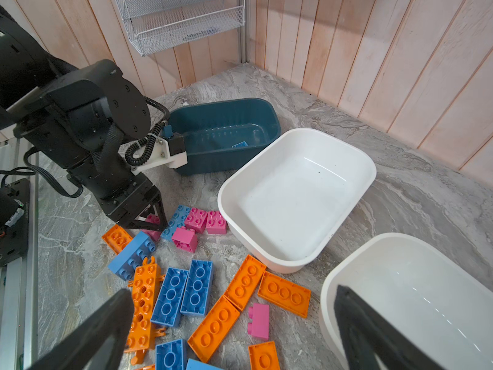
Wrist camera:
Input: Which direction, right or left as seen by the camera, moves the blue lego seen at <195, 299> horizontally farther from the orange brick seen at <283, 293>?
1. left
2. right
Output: 1
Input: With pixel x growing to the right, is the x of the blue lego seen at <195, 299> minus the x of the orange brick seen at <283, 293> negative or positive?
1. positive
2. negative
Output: 2
